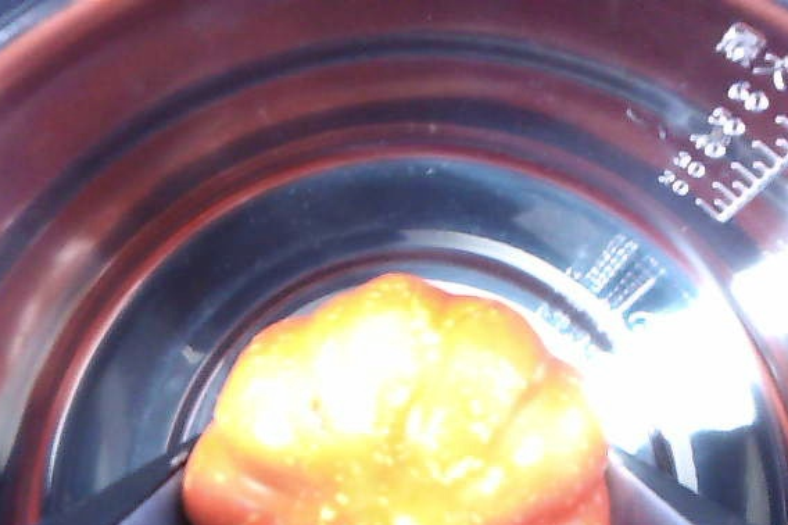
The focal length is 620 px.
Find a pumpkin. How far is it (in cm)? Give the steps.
Pixel: (396, 479)
Edge pixels: (185, 470), (604, 470)
Span in the image = 604 − 185 = 419 px
Actual span ≈ 6.7 cm
Distance = focal length × actual span ÷ span in the image = 620 × 6.7 ÷ 419 = 9.9 cm
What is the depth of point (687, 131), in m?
0.13
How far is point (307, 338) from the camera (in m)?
0.10
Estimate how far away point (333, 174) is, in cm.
16.8
